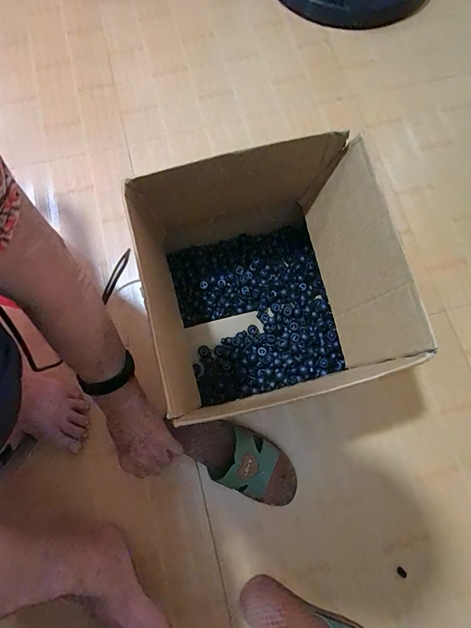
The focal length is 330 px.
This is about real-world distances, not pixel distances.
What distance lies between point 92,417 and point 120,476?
0.11 meters

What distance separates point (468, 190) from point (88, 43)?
85.4cm

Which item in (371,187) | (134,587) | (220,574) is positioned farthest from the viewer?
(220,574)

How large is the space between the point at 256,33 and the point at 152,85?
0.25 metres

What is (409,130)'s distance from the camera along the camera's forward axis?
69.1 centimetres

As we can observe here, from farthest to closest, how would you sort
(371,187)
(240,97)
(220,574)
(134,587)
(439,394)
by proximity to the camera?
(240,97) → (439,394) → (220,574) → (134,587) → (371,187)

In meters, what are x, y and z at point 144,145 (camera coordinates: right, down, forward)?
(-0.186, -0.344, 0.681)

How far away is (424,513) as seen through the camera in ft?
1.75

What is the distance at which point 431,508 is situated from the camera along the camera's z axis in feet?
1.75

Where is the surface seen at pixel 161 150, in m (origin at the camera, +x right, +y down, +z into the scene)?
(-0.151, -0.331, 0.676)

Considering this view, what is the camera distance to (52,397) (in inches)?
21.37

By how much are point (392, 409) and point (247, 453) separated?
0.26 m

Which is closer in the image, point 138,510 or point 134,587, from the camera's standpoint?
point 134,587

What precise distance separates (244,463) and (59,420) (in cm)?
30.3

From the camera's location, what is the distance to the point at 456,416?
0.56m

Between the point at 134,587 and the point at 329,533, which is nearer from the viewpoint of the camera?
the point at 134,587

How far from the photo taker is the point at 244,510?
53.8 cm

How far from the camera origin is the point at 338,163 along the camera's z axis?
1.440 ft

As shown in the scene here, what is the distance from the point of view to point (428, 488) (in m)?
0.54

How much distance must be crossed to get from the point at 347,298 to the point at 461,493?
382mm

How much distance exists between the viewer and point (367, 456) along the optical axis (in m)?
0.56

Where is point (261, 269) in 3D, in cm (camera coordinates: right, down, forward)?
(4.7, -7.8, 58.7)

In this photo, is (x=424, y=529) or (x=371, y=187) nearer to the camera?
(x=371, y=187)
